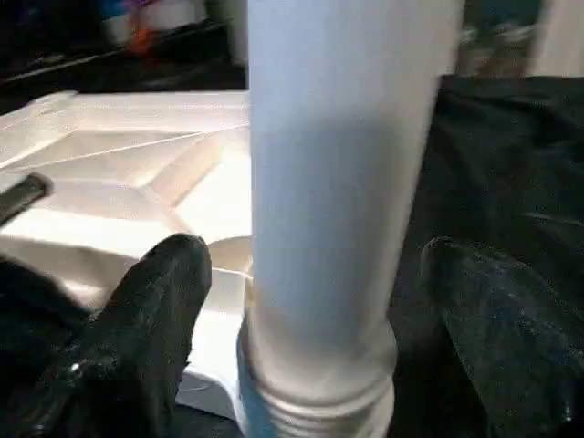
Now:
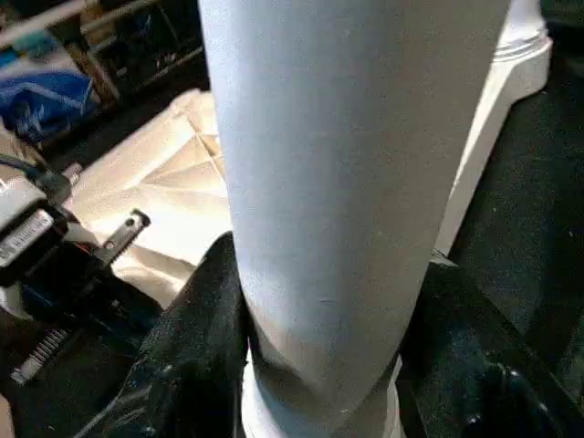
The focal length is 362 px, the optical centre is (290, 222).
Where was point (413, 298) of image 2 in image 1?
on the gripper
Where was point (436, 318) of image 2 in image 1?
on the gripper
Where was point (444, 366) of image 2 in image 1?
on the gripper
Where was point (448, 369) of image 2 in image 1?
on the gripper
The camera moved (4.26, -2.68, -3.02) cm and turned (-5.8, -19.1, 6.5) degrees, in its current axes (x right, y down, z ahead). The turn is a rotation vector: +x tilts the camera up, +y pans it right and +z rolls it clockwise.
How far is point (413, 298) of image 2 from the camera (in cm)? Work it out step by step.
In image 1: it moves with the camera, so can't triangulate
Depth by eye ≈ 6.8 cm
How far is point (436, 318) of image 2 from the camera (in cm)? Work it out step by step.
In image 1: it moves with the camera, so can't triangulate
Depth by eye ≈ 6.7 cm
